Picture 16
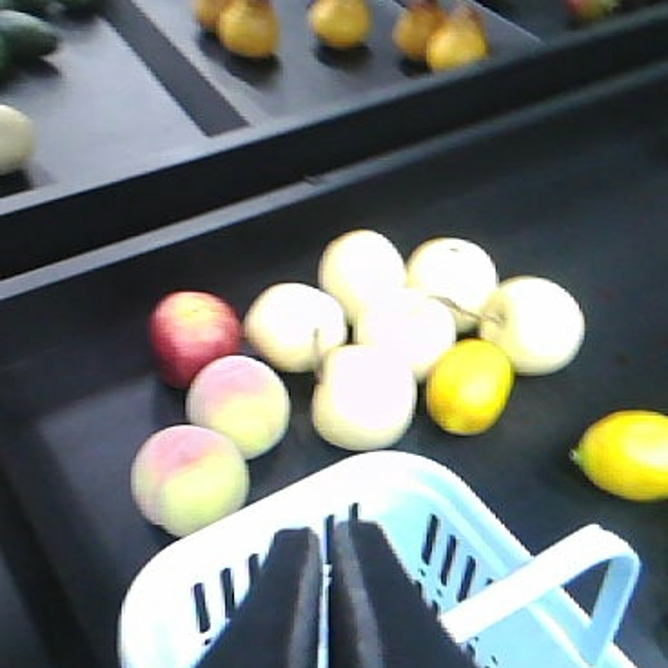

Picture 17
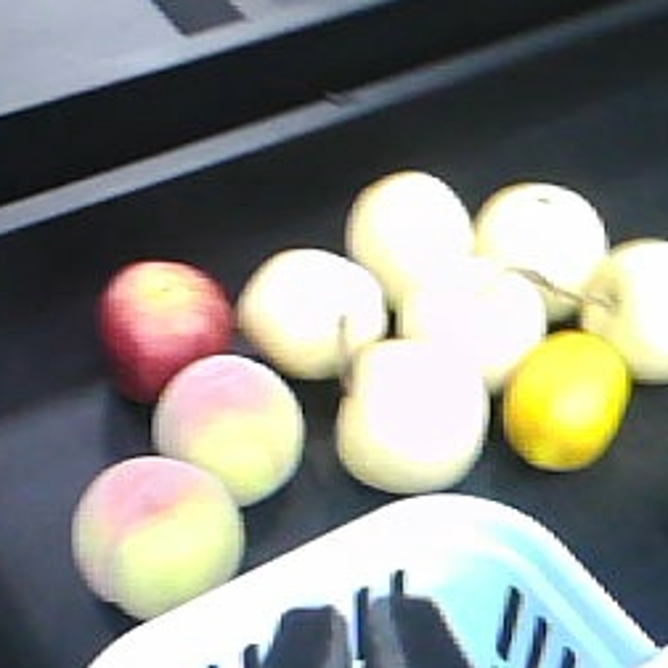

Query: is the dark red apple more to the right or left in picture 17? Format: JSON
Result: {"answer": "left"}
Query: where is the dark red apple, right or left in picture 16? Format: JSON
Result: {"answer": "left"}
